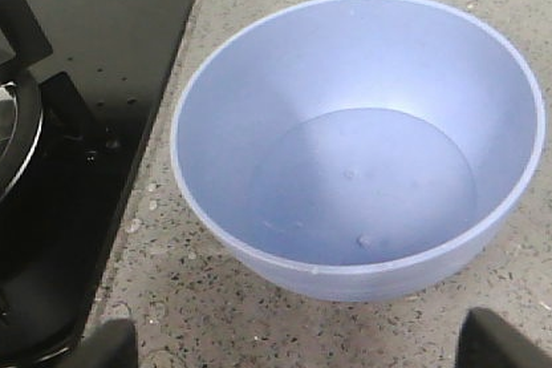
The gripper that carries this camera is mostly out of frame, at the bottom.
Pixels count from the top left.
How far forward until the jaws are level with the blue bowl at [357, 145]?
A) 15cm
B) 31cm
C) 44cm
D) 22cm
D
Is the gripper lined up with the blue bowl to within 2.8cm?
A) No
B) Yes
A
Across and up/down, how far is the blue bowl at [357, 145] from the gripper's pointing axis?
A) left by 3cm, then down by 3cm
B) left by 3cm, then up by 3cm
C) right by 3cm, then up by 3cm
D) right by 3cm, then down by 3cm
D
